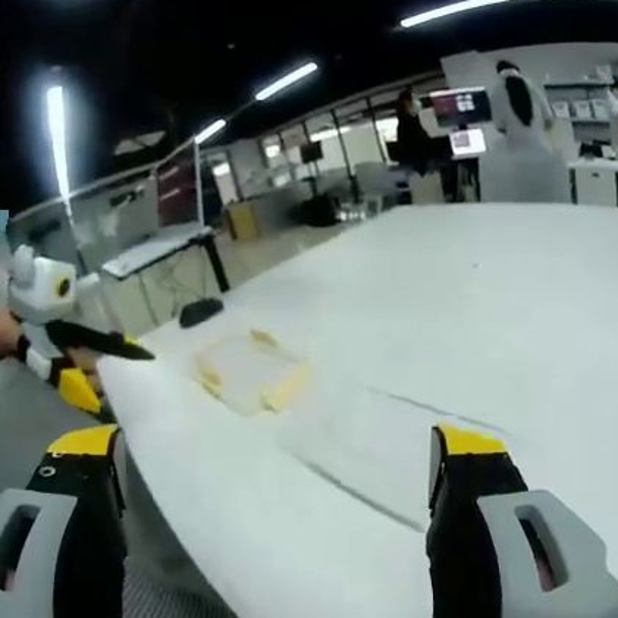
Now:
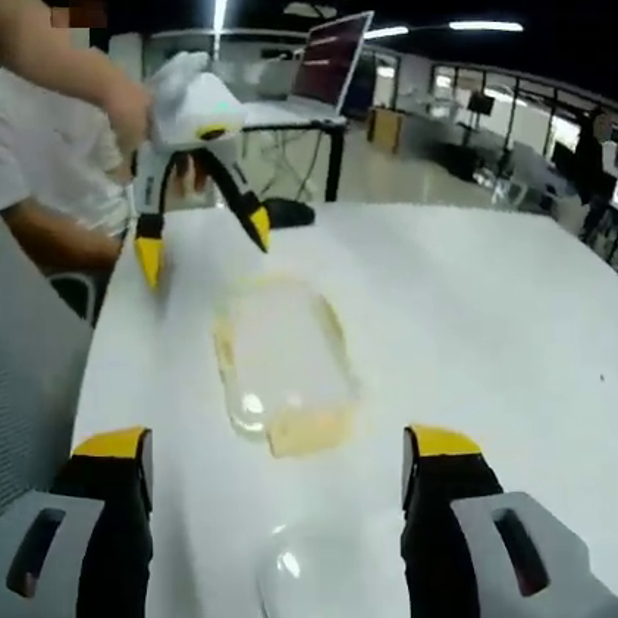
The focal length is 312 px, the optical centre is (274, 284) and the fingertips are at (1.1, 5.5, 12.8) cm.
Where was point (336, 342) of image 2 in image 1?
[274, 349]
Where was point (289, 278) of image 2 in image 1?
[228, 338]
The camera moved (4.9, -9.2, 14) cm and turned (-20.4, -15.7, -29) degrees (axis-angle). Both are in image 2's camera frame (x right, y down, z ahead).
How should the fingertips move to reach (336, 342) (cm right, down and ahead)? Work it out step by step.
Same point in image 1: (274, 349)
Lens distortion: small
With the camera's turn undone = (274, 349) rotated by (20.4, 15.7, 29) degrees = (354, 255)
Disparity in y = 255 - 342 = -87 px
Pixels from centre = 255 - 284 = -29 px
Depth = (focal length * move down - pixels from centre * move ahead) / disparity = (312 * (-9.2) - (-29) * 14) / (-87) = (-2870.4 - (-406)) / (-87) = -2464.4 / (-87) = 28.3 cm
Right of the camera: about 5.8 cm
Down from the camera: about 5.4 cm
From the fingertips = (right, down, depth) - fingertips = (5.8, 5.4, 28.3) - (1.1, 5.5, 12.8) = (4.7, -0.1, 15.5) cm
Between the fingers? no
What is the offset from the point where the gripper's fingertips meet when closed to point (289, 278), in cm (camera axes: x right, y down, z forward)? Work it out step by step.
Same point in image 1: (228, 338)
Lens distortion: small
With the camera's turn undone = (228, 338) rotated by (20.4, 15.7, 29) degrees = (319, 222)
Disparity in y = 222 - 278 = -56 px
Pixels from centre = 222 - 284 = -62 px
Depth = (focal length * move down - pixels from centre * move ahead) / disparity = (312 * (-9.2) - (-62) * 14) / (-56) = (-2870.4 - (-868)) / (-56) = -2002.4 / (-56) = 35.8 cm
Right of the camera = (x - centre x) * depth / focal length = (289 - 274) * 35.8 / 312 = 1.7 cm
Down from the camera = (y - centre y) * depth / focal length = (278 - 284) * 35.8 / 312 = -0.7 cm
From the fingertips = (right, down, depth) - fingertips = (1.7, -0.7, 35.8) - (1.1, 5.5, 12.8) = (0.6, -6.2, 23.0) cm
Between the fingers? no
